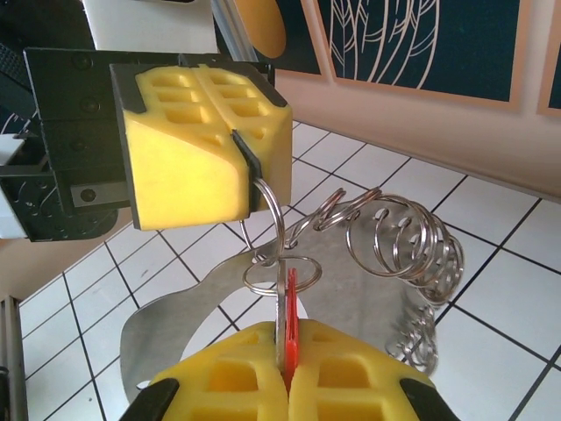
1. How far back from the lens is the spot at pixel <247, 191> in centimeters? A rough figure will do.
Approx. 9 cm.
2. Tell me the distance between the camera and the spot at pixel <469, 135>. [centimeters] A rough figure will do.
Approx. 51 cm.
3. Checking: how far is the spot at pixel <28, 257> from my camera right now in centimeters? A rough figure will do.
Approx. 71 cm.
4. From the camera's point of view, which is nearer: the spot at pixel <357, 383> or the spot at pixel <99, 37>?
The spot at pixel <357, 383>.
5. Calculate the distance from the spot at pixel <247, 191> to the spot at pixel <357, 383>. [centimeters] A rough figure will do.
Approx. 5 cm.
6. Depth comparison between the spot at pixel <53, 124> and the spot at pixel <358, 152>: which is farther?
The spot at pixel <358, 152>.
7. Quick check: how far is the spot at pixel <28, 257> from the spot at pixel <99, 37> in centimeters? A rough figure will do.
Approx. 74 cm.
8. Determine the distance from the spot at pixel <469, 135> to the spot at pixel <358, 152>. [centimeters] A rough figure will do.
Approx. 20 cm.
